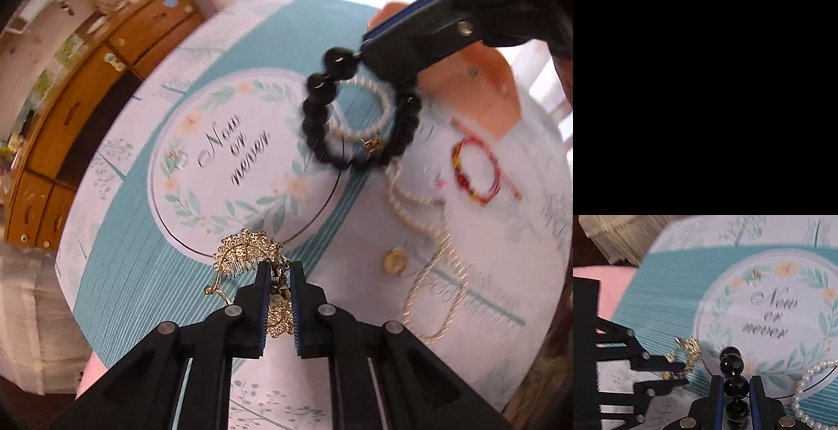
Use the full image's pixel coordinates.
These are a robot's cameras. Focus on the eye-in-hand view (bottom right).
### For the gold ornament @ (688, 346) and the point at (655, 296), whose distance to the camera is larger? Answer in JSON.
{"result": "point at (655, 296)"}

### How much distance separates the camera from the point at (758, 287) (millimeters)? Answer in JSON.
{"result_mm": 257}

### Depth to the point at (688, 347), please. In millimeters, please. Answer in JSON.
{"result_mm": 262}

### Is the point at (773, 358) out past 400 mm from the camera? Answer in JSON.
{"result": false}

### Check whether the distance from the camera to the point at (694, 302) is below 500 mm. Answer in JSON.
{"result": true}

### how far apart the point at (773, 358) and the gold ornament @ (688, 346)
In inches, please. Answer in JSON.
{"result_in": 4.2}

